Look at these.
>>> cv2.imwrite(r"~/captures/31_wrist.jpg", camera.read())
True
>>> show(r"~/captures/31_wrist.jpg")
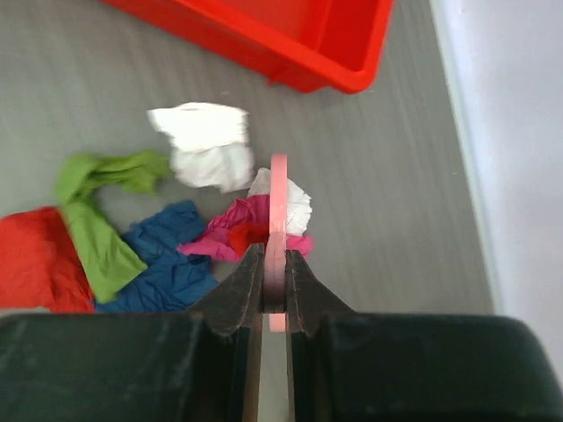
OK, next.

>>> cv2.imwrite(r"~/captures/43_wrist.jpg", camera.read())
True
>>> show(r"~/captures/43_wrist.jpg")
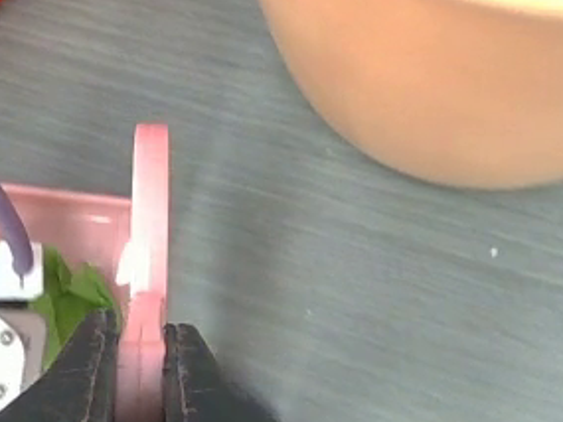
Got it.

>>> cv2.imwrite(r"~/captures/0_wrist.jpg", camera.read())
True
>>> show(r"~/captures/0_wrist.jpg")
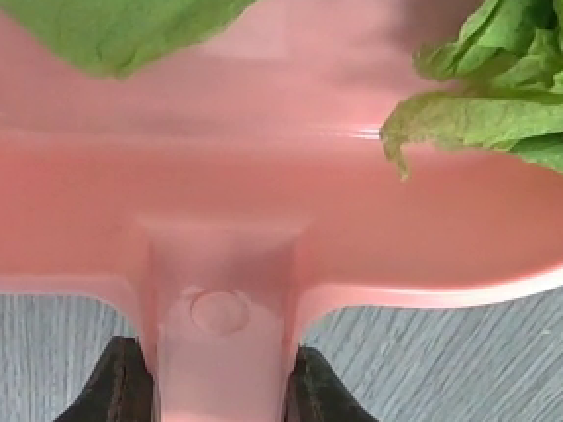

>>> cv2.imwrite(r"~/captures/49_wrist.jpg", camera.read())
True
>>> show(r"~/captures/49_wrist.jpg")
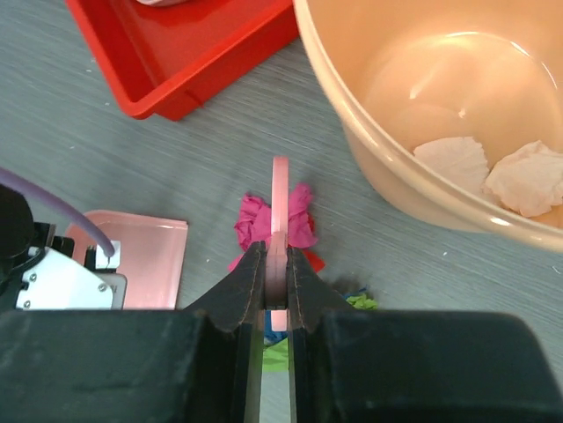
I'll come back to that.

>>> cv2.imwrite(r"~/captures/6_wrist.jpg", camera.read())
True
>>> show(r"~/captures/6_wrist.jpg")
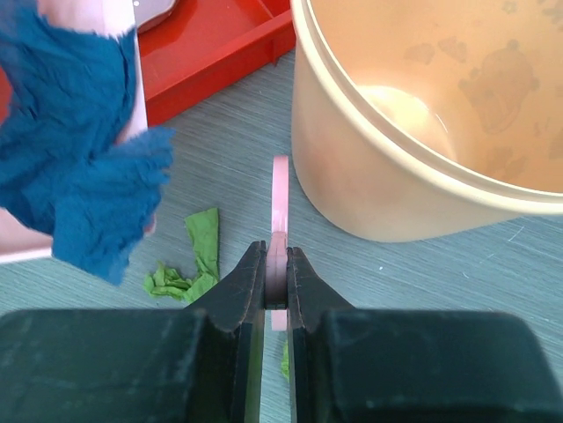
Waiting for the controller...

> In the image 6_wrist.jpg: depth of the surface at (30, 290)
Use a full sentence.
From the lens, the surface at (30, 290) is about 14.0 inches away.
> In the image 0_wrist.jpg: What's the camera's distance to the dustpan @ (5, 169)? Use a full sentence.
By my estimate, the dustpan @ (5, 169) is 5.0 inches from the camera.
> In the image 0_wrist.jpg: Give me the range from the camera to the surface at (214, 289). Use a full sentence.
Measured from the camera, the surface at (214, 289) is 4.7 inches away.
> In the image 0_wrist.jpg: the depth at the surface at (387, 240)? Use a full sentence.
The estimated depth of the surface at (387, 240) from the camera is 4.8 inches.
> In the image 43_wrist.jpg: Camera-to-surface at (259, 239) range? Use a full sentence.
The surface at (259, 239) is at a depth of 15.6 inches.
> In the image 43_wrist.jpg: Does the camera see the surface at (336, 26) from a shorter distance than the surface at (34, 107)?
Yes.
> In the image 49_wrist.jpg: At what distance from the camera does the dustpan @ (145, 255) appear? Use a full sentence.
The z-distance from the camera to the dustpan @ (145, 255) is 15.9 inches.
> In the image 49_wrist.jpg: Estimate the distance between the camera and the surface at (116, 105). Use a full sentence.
The estimated depth of the surface at (116, 105) from the camera is 16.9 inches.
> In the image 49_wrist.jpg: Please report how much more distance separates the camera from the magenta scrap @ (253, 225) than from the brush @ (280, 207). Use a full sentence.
The magenta scrap @ (253, 225) is more remote from the camera than the brush @ (280, 207) by 6.8 inches.
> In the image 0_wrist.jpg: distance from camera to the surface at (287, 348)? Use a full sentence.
The surface at (287, 348) is at a depth of 4.8 inches.
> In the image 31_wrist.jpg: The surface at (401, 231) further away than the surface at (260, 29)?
Yes.
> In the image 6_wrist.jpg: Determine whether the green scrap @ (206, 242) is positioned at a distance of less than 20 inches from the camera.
Yes.
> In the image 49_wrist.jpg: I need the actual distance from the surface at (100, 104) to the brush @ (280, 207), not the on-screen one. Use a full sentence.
The distance of the surface at (100, 104) from the brush @ (280, 207) is about 14.2 inches.
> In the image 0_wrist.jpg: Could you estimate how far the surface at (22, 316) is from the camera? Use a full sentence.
In camera coordinates, the surface at (22, 316) has a depth of 7.0 inches.
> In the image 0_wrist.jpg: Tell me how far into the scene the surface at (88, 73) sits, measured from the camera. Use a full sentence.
Measured from the camera, the surface at (88, 73) is 4.8 inches away.
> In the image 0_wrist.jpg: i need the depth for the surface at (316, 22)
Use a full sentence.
The surface at (316, 22) is at a depth of 4.8 inches.
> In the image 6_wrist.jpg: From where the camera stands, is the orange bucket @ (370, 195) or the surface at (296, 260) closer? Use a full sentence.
Between the orange bucket @ (370, 195) and the surface at (296, 260), the one closer to the camera is the surface at (296, 260).
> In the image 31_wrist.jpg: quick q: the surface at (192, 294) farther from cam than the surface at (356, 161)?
No.
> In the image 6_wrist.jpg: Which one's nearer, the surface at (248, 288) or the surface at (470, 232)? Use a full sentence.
Of the surface at (248, 288) and the surface at (470, 232), the one in front from the camera's view is the surface at (248, 288).
